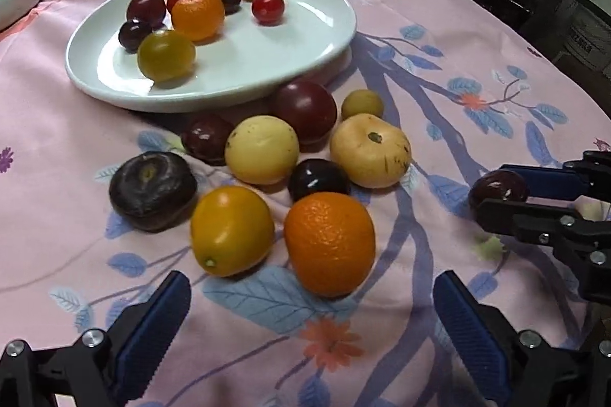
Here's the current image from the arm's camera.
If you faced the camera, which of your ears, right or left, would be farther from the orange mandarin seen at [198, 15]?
Left.
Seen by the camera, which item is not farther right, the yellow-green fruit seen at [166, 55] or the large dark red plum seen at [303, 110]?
The yellow-green fruit.
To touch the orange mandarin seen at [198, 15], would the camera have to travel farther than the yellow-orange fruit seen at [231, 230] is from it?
Yes.
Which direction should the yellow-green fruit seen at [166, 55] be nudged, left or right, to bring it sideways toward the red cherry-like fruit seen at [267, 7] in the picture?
Right.
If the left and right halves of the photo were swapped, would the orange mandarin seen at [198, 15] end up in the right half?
Yes.
